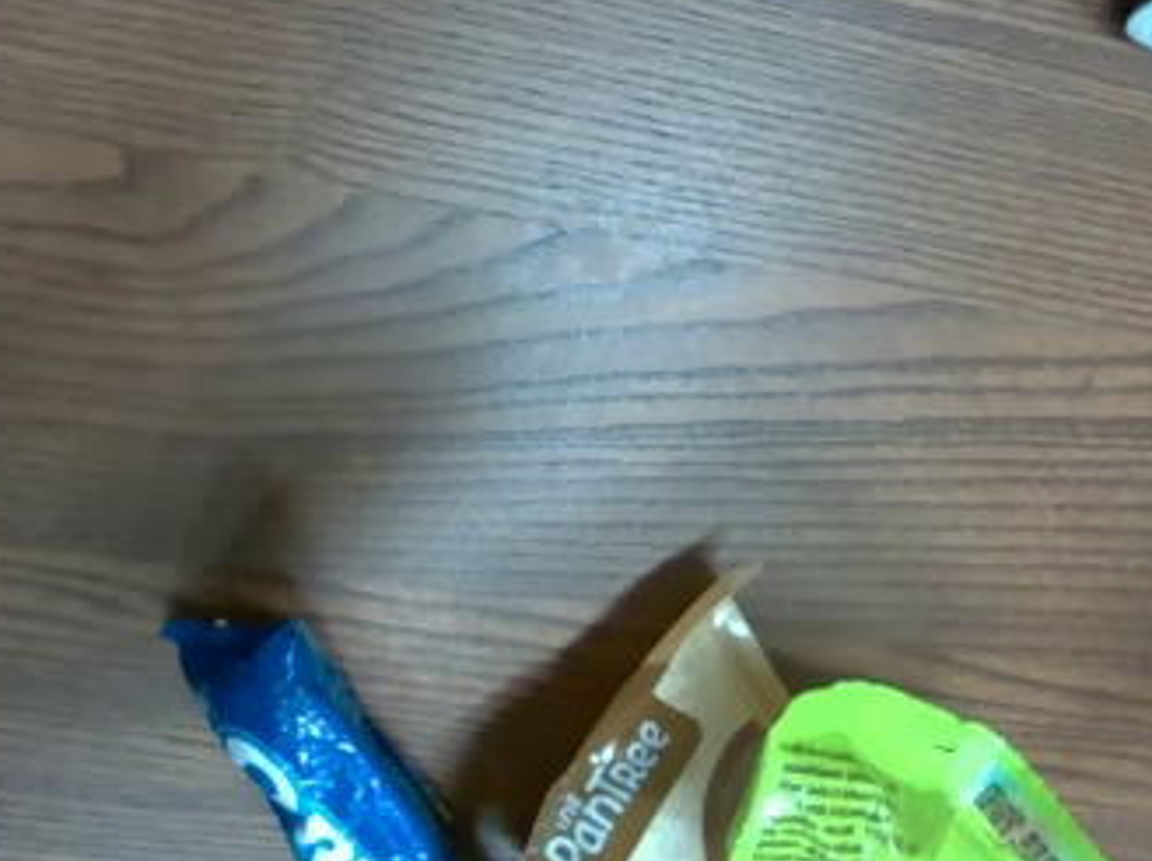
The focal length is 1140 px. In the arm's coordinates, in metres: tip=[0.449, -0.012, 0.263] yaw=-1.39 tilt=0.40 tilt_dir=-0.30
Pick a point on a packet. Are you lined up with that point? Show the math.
Packet: at (351, 806)
Spot straight below the gripper: (403, 433)
Offset right in the picture ≈ -0.017 m
Offset up in the picture ≈ -0.104 m
Picture right, in the arm's axes = (cos(yaw), sin(yaw)) = (cos(-1.39), sin(-1.39)) = (0.180, -0.984)
Picture up, in the arm's axes = (-sin(yaw), cos(yaw)) = (0.984, 0.180)
Move = offset right × picture right + offset up × picture up = -0.017 × (0.180, -0.984) + (-0.104) × (0.984, 0.180) = (-0.105, -0.002) m
Goal = tip + move = (0.449, -0.012) + (-0.105, -0.002) = (0.344, -0.014) m
Length of the move = √((-0.105)² + (-0.002)²) = 0.105 m
Lined up (within 0.02 m)? 0.105 ≥ 0.02, so no
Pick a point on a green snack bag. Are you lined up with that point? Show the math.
Green snack bag: at (905, 841)
Spot straight below the gripper: (403, 433)
Offset right in the picture ≈ 0.132 m
Offset up in the picture ≈ -0.103 m
Picture right, in the arm's axes = (cos(yaw), sin(yaw)) = (cos(-1.39), sin(-1.39)) = (0.180, -0.984)
Picture up, in the arm's axes = (-sin(yaw), cos(yaw)) = (0.984, 0.180)
Move = offset right × picture right + offset up × picture up = 0.132 × (0.180, -0.984) + (-0.103) × (0.984, 0.180) = (-0.078, -0.148) m
Goal = tip + move = (0.449, -0.012) + (-0.078, -0.148) = (0.371, -0.160) m
Length of the move = √((-0.078)² + (-0.148)²) = 0.167 m
Lined up (within 0.02 m)? 0.167 ≥ 0.02, so no
